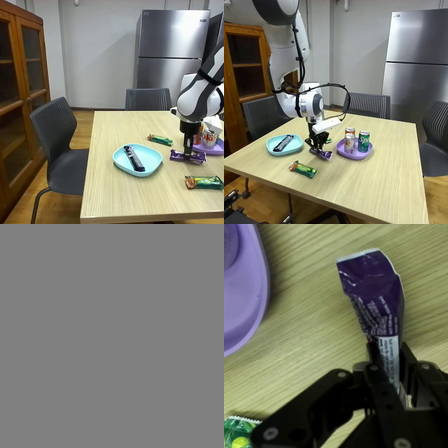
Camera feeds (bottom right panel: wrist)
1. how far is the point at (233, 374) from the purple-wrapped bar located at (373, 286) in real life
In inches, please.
5.9 in
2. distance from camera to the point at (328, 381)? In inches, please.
4.5 in
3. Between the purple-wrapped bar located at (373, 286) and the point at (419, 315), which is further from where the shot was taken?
The point at (419, 315)
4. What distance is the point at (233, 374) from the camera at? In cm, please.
20.8 cm
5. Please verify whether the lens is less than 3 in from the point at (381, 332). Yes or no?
No
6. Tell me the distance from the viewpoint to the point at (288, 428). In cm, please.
8.5 cm
